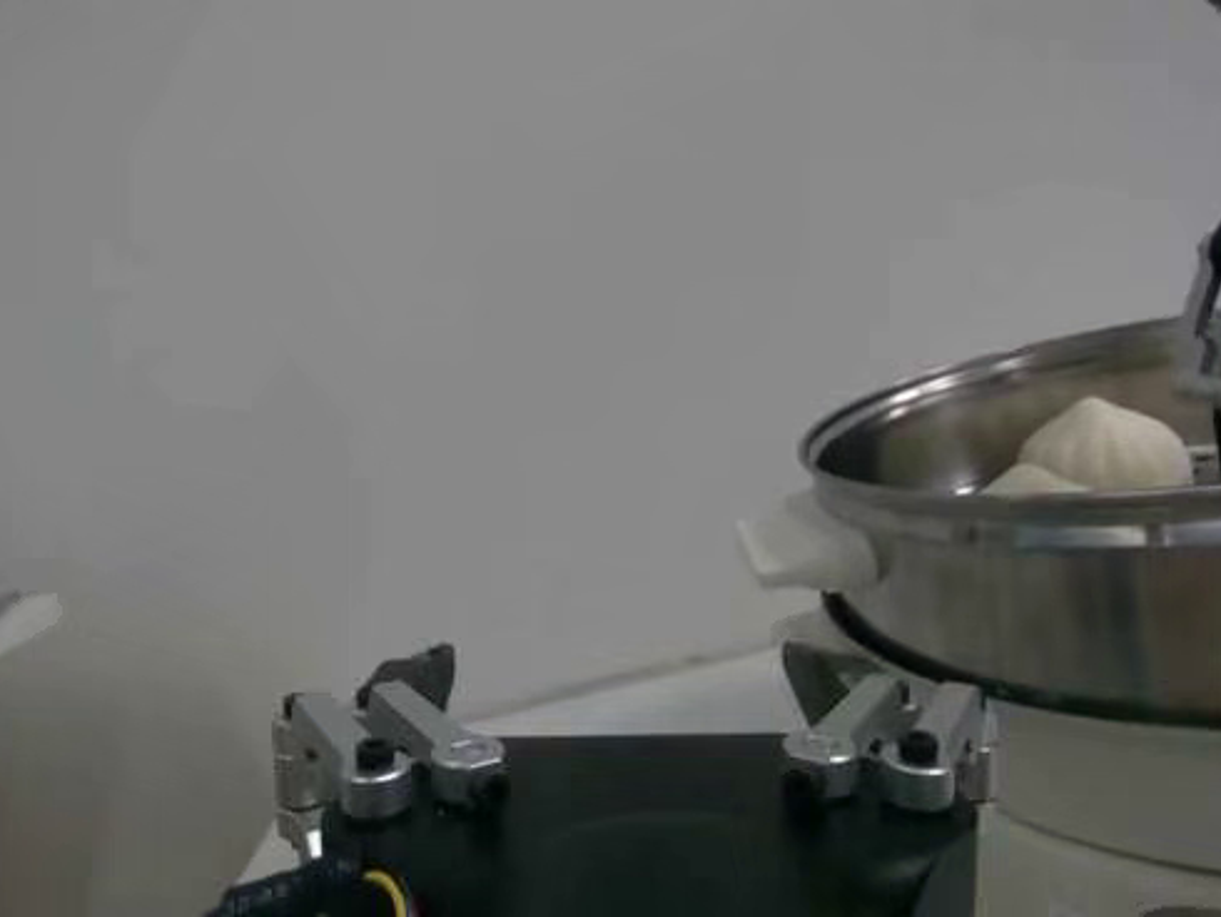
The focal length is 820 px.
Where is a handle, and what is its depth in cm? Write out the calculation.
Location: (806, 551)
Edge pixels: (757, 577), (855, 528)
Span in the image = sqrt((855 - 757)^2 + (577 - 528)^2) = 110 px
Physical span ≈ 4.3 cm
Depth = focal length * physical span / span in the image = 820 * 4.3 / 110 = 32.1 cm
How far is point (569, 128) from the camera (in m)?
0.61
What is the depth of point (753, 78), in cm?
60.1
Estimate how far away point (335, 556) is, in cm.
68.4
